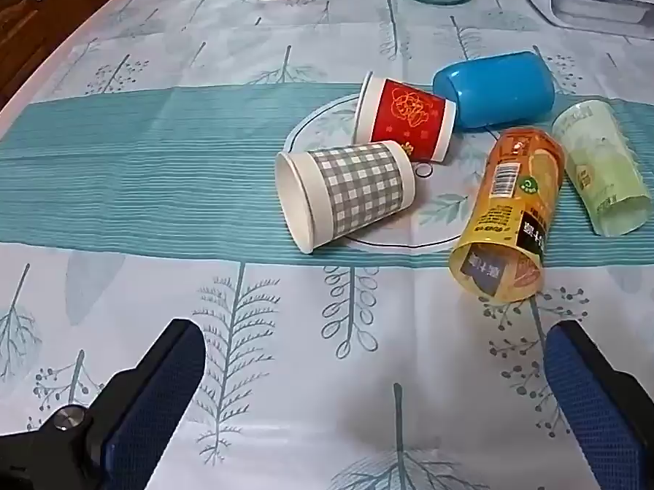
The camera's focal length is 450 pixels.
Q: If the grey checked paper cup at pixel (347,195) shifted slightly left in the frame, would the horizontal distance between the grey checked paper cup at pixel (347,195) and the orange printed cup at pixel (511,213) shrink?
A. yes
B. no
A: B
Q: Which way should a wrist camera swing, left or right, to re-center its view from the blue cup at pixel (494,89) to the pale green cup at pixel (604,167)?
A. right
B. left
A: A
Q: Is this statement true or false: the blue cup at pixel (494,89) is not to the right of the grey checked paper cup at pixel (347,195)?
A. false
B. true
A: A
